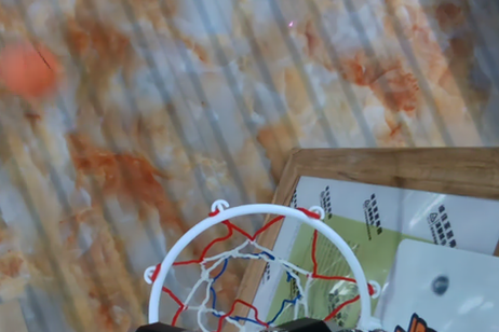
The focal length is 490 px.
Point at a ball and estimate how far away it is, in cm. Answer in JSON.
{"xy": [29, 68], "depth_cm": 59.3}
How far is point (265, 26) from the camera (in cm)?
57.9
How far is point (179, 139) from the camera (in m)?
0.582
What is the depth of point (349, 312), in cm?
37.2
